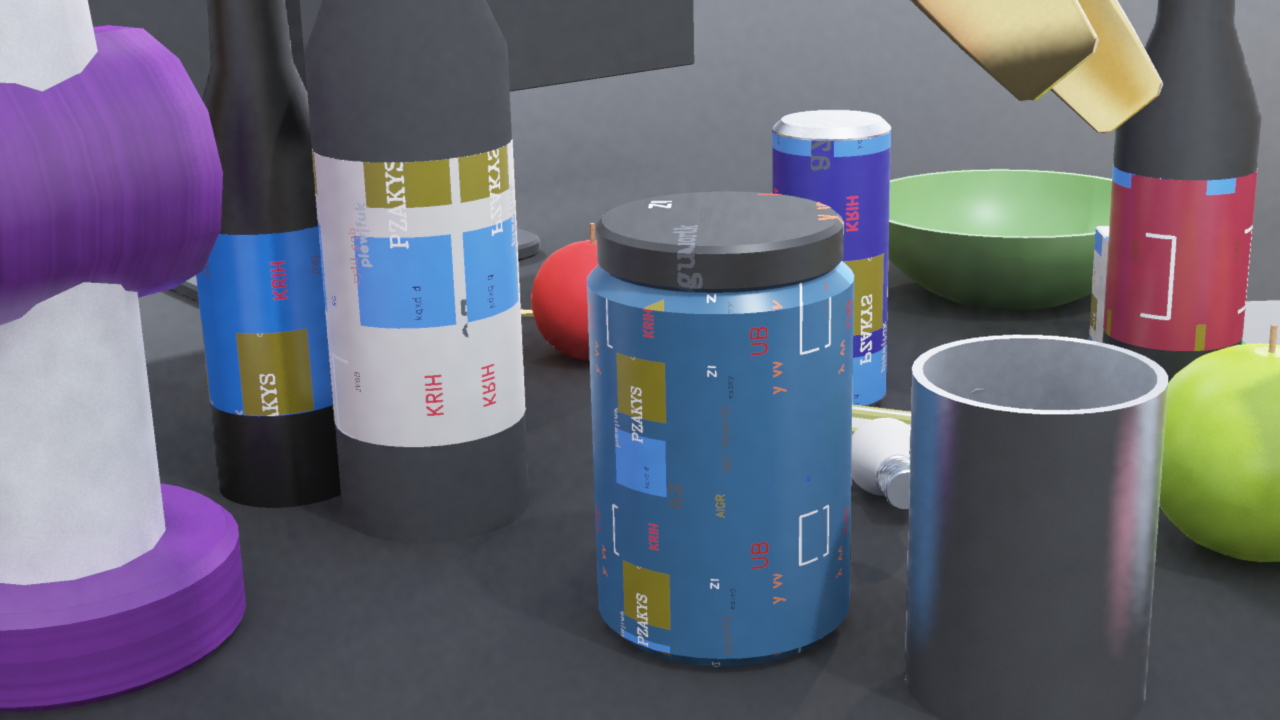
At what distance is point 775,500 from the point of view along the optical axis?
550mm

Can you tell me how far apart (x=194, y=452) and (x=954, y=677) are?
389 mm

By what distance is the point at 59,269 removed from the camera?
53.1 cm

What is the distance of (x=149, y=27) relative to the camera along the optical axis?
0.979m

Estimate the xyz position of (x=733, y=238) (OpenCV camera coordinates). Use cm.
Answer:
(2.9, -3.8, 53.6)

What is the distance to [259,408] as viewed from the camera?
0.698 metres

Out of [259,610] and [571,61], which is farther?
[571,61]

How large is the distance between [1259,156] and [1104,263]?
53.9 cm

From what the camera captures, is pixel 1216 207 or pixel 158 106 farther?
pixel 1216 207

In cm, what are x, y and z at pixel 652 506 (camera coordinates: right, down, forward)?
(0.4, 4.7, 55.5)

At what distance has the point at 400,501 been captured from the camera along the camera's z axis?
669mm

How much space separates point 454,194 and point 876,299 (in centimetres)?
23.3

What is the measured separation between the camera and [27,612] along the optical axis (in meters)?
0.544

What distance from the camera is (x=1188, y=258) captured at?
73.6 centimetres

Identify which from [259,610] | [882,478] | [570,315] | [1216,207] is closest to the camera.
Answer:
[259,610]

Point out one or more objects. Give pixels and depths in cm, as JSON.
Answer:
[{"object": "jar", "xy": [722, 424], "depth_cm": 53.9}, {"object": "bowl", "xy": [999, 212], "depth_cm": 104.9}]

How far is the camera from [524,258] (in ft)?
3.561

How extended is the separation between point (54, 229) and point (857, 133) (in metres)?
0.364
